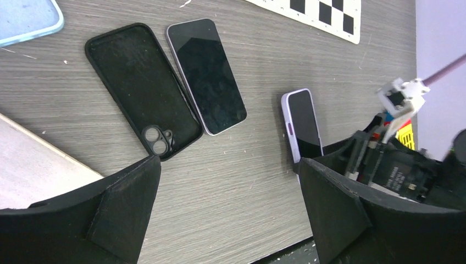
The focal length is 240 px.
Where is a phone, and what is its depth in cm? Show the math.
Pixel: (193, 37)
Edge pixels: (187, 22), (226, 129)
Size in the image = √((226 - 187)² + (129 - 22)²) = 114 px
Actual size ≈ 14.6 cm
Depth = focal length · actual size / size in the image = 240 · 14.6 / 114 = 30.7 cm
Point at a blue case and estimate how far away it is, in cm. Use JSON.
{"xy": [31, 17], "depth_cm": 21.9}
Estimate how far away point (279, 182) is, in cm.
39.0
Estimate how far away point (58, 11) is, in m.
0.227
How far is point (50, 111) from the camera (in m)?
0.230
